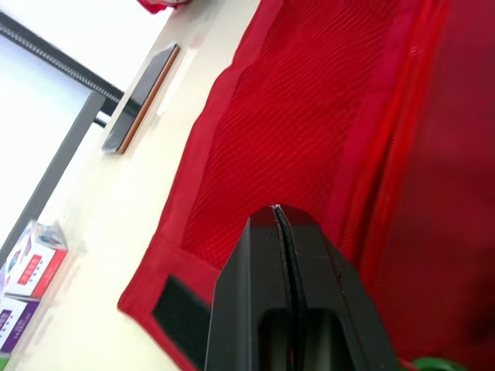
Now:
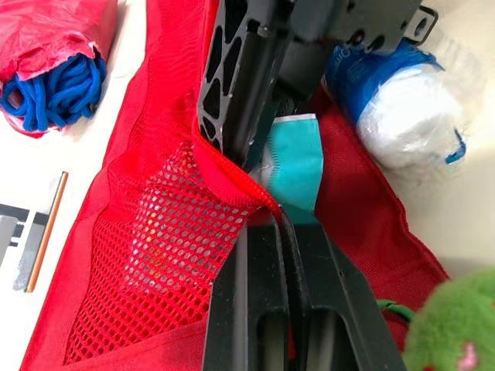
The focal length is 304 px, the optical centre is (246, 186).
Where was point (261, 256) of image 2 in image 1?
on the gripper
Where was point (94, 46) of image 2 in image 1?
out of view
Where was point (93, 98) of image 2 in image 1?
out of view
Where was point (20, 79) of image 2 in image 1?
out of view
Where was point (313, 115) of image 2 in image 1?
out of view
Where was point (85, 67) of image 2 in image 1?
out of view
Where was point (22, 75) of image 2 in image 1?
out of view
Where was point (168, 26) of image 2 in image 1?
out of view
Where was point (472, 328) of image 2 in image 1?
out of view
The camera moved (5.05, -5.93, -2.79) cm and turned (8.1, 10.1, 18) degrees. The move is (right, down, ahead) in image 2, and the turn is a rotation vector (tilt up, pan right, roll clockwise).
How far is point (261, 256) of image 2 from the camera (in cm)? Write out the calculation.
In image 1: it moves with the camera, so can't triangulate
Estimated depth ≈ 6.7 cm
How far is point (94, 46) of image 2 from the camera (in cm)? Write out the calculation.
In image 1: out of view, so can't triangulate
Estimated depth ≈ 39.3 cm
